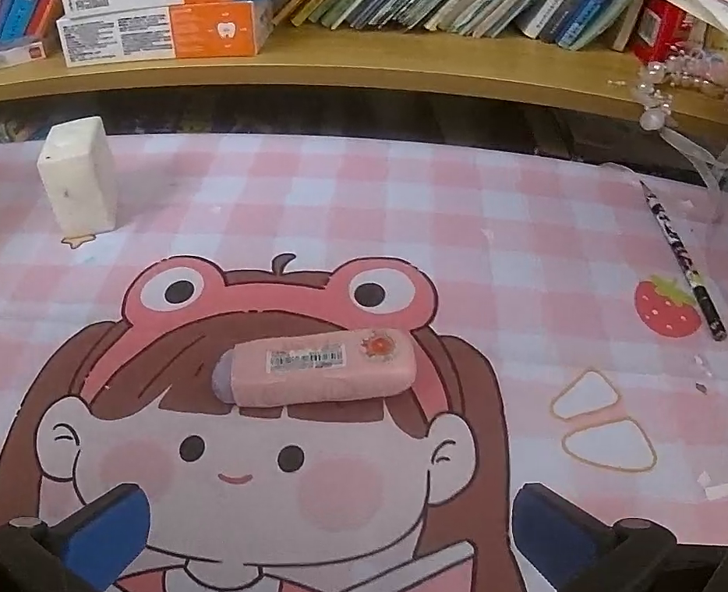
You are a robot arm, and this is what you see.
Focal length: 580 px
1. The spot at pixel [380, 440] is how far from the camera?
20.7 centimetres.
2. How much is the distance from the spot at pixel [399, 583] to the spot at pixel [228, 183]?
23.3 centimetres.
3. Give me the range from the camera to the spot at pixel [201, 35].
34.5 centimetres.
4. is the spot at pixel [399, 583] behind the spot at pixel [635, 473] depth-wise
No.
